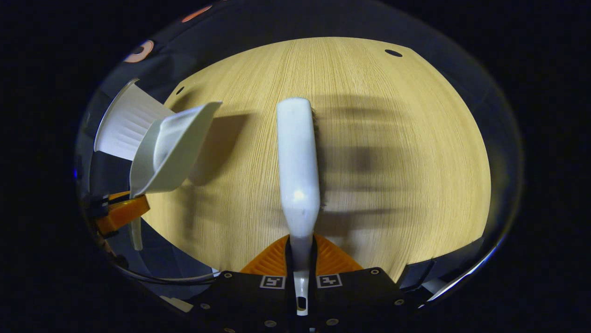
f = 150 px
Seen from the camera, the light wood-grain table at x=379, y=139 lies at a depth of 0.170 m.
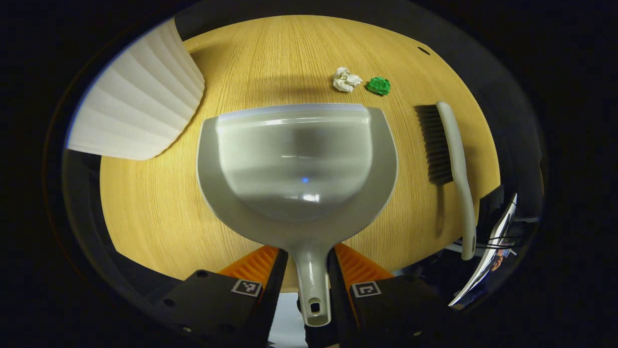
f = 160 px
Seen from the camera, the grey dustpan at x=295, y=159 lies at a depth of 0.140 m.
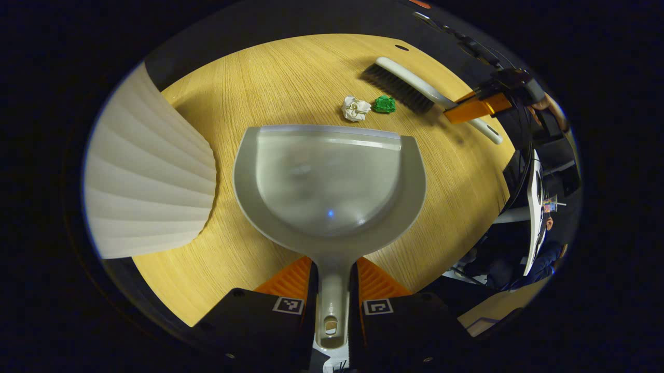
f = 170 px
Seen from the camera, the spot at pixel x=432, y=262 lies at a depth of 0.160 m.
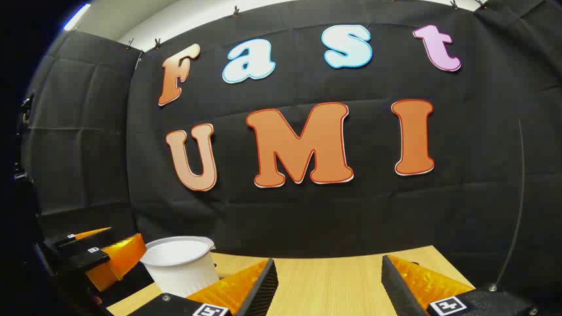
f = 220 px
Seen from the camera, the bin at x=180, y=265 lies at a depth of 0.421 m.
